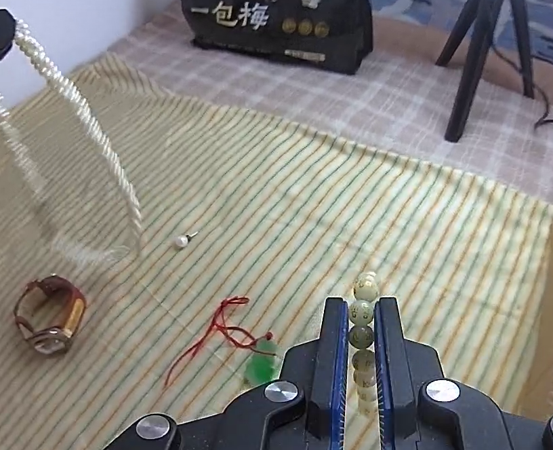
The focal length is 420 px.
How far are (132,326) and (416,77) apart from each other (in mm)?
372

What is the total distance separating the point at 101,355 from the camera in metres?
0.26

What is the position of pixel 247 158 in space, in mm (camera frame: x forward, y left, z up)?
(356, 25, 56)

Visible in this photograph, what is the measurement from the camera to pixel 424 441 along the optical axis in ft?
0.22

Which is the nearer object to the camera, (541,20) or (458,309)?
(458,309)

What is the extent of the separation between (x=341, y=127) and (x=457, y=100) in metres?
0.11

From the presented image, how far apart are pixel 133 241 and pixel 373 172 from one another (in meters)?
0.20

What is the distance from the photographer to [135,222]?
0.32 metres

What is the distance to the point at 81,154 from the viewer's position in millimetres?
389

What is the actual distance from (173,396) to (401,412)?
19.9 cm

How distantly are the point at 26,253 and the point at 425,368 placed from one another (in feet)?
1.15

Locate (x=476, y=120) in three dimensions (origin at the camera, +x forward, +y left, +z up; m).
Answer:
(0.364, -0.193, 0.102)

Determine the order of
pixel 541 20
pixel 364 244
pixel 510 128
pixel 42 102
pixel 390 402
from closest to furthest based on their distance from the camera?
pixel 390 402 < pixel 364 244 < pixel 510 128 < pixel 42 102 < pixel 541 20

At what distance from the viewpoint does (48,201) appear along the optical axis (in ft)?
1.17

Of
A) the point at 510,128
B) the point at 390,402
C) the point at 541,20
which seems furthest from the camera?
the point at 541,20

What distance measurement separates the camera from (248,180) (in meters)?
0.34

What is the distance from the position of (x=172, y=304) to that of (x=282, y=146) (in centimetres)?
16.5

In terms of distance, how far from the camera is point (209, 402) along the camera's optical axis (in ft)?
0.77

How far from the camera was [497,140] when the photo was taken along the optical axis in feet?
1.12

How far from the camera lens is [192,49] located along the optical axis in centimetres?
50.7

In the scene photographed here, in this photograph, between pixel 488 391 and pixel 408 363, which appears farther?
pixel 488 391

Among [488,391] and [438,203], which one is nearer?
[488,391]

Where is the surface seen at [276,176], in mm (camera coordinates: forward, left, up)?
(338, 0, 39)
